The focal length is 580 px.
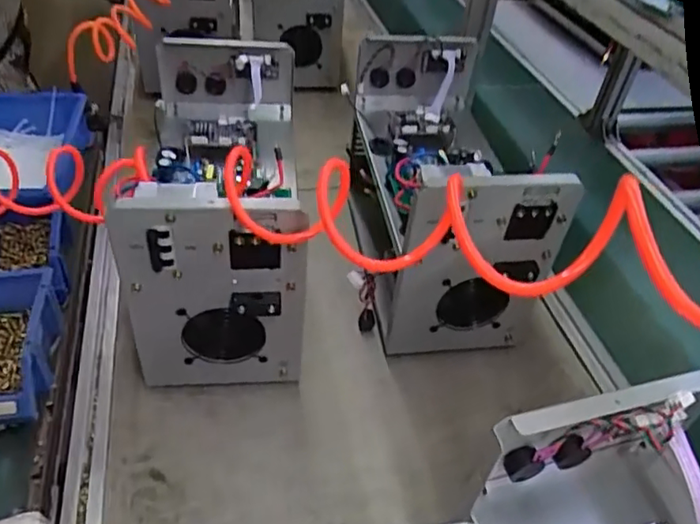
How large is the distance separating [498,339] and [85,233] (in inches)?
23.26

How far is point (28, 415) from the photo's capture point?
59.7 cm

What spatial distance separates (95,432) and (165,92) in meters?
0.454

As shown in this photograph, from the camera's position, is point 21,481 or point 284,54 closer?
point 21,481

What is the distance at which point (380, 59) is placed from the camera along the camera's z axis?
2.749 feet

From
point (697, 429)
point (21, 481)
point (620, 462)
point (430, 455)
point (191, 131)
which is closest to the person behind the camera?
point (620, 462)

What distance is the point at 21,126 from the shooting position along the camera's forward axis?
1.005 metres

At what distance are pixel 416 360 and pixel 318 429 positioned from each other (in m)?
0.160

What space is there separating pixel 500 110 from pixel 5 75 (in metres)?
1.047

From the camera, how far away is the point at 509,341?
758 millimetres

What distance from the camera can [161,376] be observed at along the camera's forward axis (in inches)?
26.29

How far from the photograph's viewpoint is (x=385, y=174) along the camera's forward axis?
2.424 ft

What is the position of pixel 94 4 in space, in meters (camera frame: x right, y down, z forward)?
(-0.682, -0.688, 1.550)

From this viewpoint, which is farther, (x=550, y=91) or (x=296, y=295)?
(x=550, y=91)

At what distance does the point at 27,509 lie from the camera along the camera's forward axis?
21.91 inches

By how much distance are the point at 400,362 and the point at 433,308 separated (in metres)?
0.097

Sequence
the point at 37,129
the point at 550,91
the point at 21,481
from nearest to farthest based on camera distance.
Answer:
1. the point at 21,481
2. the point at 37,129
3. the point at 550,91

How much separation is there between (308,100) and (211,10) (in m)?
0.279

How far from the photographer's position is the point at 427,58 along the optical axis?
0.841m

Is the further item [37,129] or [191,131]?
[37,129]

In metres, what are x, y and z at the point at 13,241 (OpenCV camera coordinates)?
(-0.466, -0.029, 0.803)

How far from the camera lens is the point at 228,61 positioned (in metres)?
0.777

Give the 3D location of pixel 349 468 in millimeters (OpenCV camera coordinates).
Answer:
(0, 232, 653)
